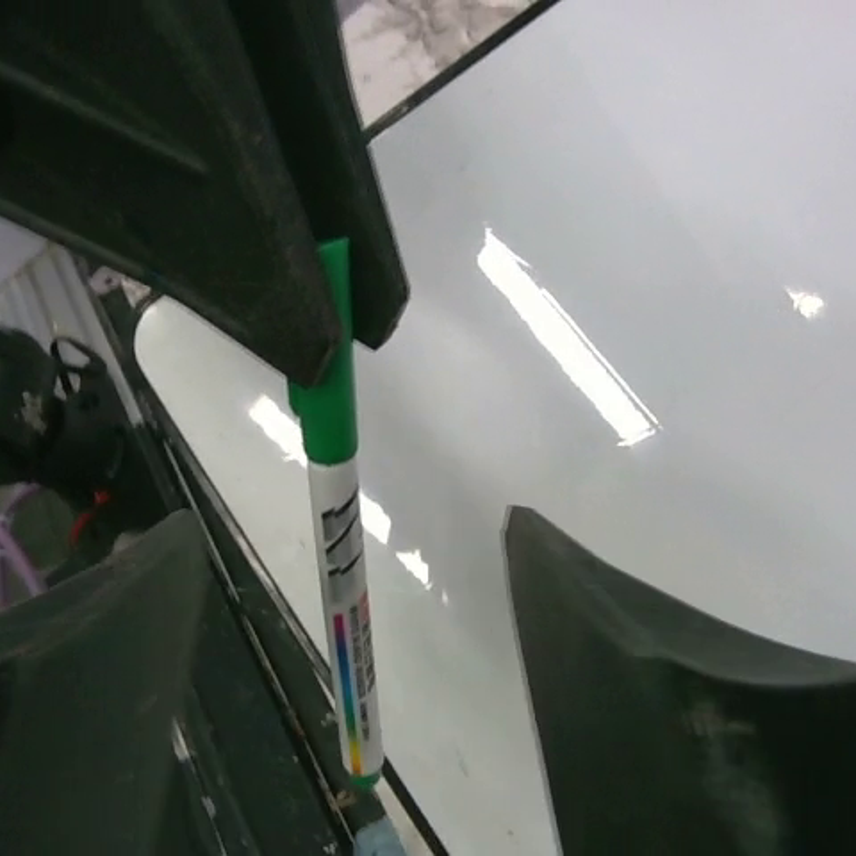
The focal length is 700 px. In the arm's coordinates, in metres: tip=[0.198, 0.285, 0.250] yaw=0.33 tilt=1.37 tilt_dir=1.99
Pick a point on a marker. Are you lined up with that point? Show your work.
Marker: pixel (325, 409)
Spot straight below the gripper: (354, 524)
Gap right in the picture ≈ 0.008 m (as if seen from straight overhead; perspective puts the point's pixel left of the landing spot)
Gap up in the picture ≈ 0.012 m
Picture right, in the arm's axes = (cos(yaw), sin(yaw)) = (cos(0.33), sin(0.33)) = (0.946, 0.324)
Picture up, in the arm's axes = (-sin(yaw), cos(yaw)) = (-0.324, 0.946)
Move = gap right × picture right + gap up × picture up = 0.008 × (0.946, 0.324) + 0.012 × (-0.324, 0.946) = (0.004, 0.014) m
New position = tip + move = (0.198, 0.285) + (0.004, 0.014) = (0.202, 0.299) m
Distance to move = √(0.004² + 0.014²) = 0.015 m
Lined up (within 0.02 m)? 0.015 < 0.02, so yes
